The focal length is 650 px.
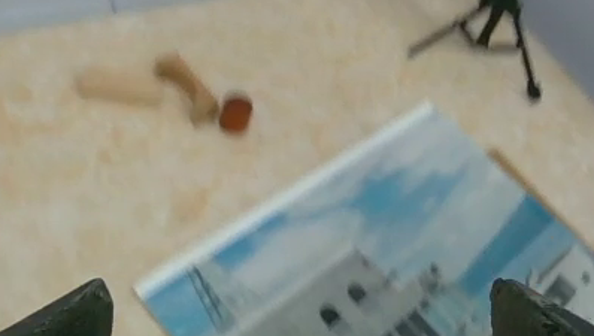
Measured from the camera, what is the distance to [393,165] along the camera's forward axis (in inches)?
26.13

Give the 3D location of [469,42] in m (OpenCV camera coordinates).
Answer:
(0.215, -0.155, 0.815)

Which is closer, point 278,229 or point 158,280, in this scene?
point 158,280

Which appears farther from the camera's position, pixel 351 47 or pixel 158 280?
pixel 351 47

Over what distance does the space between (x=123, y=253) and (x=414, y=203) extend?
28.3 cm

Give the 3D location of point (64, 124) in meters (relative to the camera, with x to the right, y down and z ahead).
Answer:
(-0.213, -0.039, 0.596)

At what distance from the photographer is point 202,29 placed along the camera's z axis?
0.717 metres

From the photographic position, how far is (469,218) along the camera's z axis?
644mm

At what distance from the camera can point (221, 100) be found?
2.166 ft

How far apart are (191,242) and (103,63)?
22.1 centimetres

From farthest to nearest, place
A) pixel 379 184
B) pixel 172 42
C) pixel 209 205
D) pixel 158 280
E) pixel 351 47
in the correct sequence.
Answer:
pixel 351 47 → pixel 172 42 → pixel 379 184 → pixel 209 205 → pixel 158 280

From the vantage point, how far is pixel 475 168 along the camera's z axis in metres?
0.686

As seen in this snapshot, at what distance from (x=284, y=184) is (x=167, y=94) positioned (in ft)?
0.488

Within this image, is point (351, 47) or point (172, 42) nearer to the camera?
point (172, 42)

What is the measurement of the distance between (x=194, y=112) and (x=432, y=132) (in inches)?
10.15

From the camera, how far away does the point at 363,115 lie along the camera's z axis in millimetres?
697

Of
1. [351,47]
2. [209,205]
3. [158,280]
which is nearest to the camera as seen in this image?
[158,280]

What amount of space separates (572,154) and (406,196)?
0.772ft

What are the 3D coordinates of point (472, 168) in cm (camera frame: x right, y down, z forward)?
(18.6, 0.1, 68.5)

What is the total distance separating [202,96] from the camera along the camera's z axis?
2.053ft

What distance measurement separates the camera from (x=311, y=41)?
2.461ft

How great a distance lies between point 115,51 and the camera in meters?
0.666

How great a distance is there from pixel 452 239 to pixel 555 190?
159 mm
